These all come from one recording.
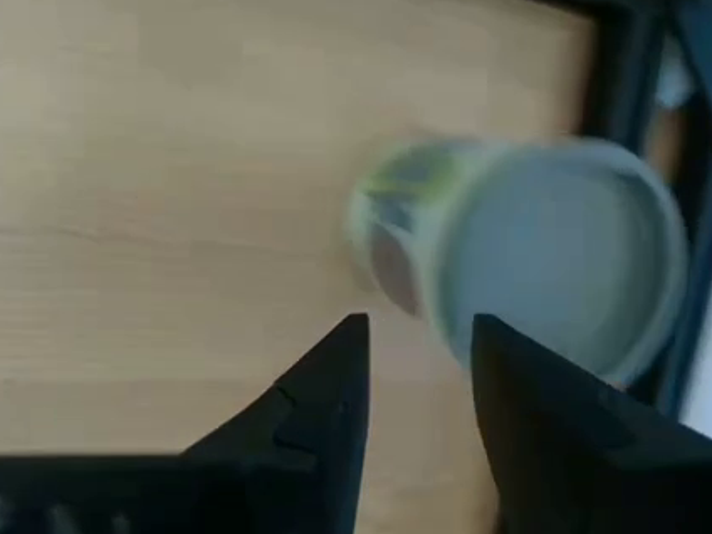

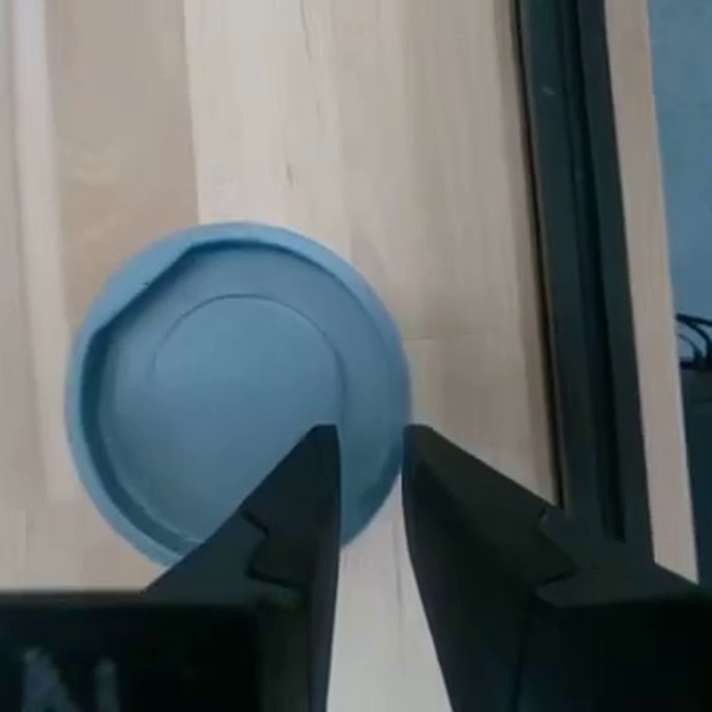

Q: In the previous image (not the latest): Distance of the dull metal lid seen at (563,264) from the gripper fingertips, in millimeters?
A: 36 millimetres
